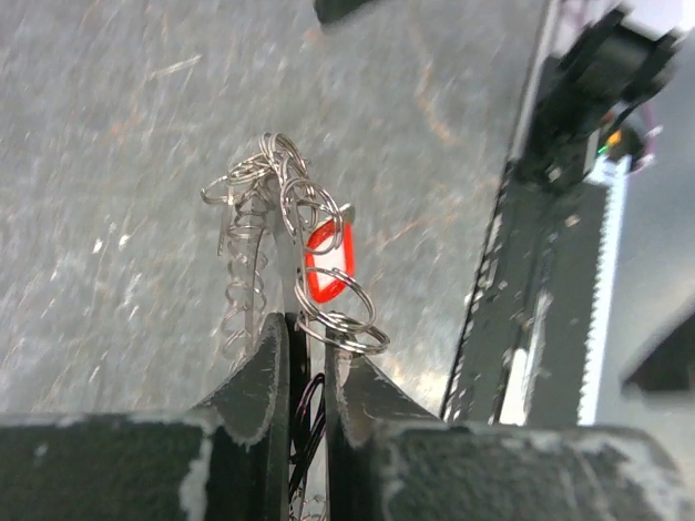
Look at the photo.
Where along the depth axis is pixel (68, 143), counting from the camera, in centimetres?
47.7 cm
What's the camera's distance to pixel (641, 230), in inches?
20.7 in
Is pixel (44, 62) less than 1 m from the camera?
Yes
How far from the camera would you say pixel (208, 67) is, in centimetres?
54.0 cm
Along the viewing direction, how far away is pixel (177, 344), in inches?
16.3 in
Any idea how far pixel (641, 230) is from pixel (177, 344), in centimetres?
48.6 cm
